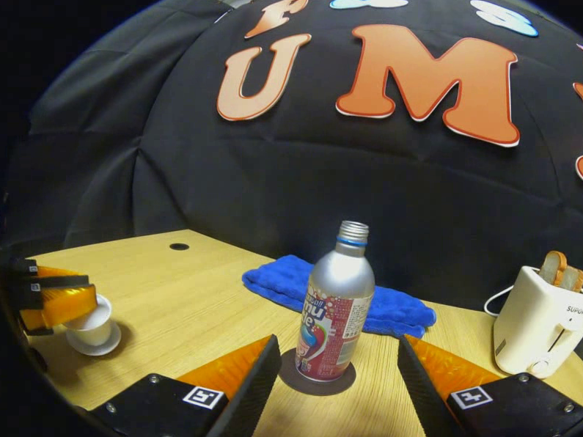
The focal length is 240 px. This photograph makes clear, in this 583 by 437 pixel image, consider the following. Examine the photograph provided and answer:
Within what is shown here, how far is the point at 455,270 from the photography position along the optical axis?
0.385m

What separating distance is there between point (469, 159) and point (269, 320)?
1.544 ft

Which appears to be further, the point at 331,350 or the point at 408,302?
the point at 408,302

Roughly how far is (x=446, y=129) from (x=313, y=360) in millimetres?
456

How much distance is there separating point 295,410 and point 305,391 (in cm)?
3.1

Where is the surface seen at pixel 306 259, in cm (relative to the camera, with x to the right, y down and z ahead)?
(3.4, 11.2, 55.6)

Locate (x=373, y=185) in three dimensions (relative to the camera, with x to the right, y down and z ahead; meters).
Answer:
(0.157, -0.076, 0.434)

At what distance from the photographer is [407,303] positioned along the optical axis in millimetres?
361

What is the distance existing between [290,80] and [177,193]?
52.6cm

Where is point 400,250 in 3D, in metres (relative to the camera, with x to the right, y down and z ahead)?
(0.217, 0.071, 0.433)

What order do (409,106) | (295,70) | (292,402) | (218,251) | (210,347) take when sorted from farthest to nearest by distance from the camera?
(218,251), (295,70), (409,106), (210,347), (292,402)

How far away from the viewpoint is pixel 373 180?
1.418 ft

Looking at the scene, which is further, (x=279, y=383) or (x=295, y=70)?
(x=295, y=70)

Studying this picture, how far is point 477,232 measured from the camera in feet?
1.141

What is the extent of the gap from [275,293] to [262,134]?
0.401 meters

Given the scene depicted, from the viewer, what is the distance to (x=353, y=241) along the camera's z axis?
0.184 meters

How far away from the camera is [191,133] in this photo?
655 millimetres

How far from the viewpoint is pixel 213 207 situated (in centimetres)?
66.6

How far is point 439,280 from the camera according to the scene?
0.406 meters

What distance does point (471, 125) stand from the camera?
0.298 metres

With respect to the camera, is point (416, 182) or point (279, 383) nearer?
point (279, 383)

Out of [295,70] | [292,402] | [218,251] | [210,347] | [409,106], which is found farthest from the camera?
[218,251]

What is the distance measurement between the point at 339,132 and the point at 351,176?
0.346 feet
